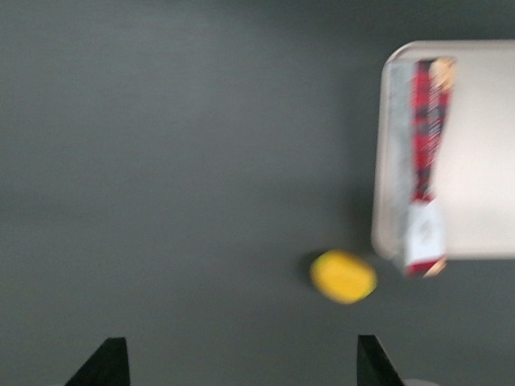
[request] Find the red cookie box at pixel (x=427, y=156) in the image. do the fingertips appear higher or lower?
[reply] Lower.
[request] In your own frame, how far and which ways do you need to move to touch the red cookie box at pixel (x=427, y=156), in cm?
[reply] Right: 20 centimeters, up: 7 centimeters, forward: 32 centimeters.
